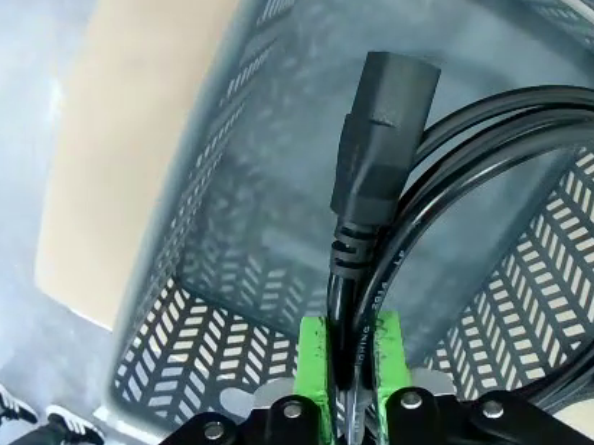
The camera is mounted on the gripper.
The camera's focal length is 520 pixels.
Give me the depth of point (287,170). Its depth is about 32.4 cm.
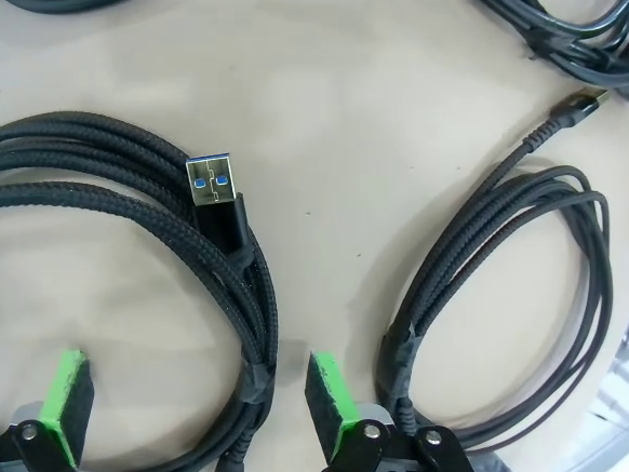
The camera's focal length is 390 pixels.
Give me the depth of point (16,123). Its depth is about 8.7 cm.
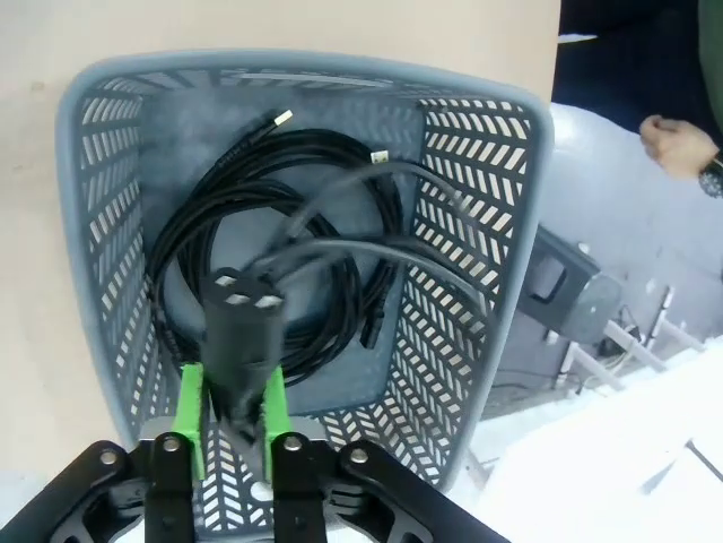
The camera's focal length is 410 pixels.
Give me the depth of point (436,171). Its depth is about 28.2 cm.
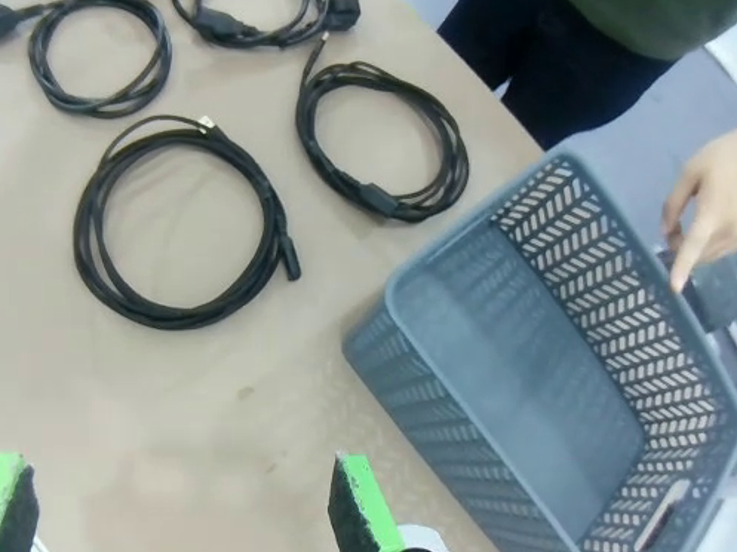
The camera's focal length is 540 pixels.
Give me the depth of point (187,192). Its depth is about 41.7 cm.
